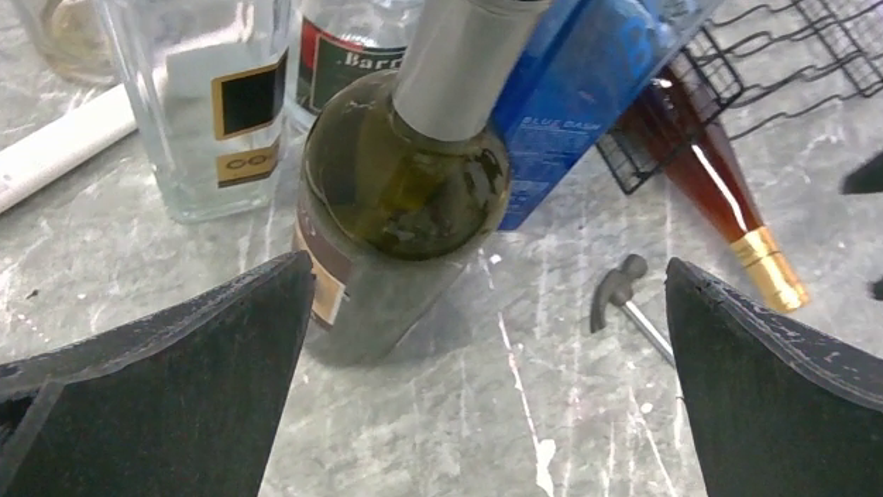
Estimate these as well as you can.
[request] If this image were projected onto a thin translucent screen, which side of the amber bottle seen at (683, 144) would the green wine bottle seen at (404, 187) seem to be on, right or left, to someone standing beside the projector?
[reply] Left.
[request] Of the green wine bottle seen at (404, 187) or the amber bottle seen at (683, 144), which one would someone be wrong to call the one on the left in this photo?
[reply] The amber bottle.
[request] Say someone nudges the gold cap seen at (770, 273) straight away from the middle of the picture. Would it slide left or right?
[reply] Right.
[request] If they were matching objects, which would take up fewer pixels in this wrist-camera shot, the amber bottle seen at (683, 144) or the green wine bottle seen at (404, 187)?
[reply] The amber bottle.
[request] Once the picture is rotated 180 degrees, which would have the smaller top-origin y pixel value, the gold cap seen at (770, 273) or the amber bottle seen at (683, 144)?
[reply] The gold cap.
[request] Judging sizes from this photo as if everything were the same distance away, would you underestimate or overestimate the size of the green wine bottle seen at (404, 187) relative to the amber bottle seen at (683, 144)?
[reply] Overestimate.
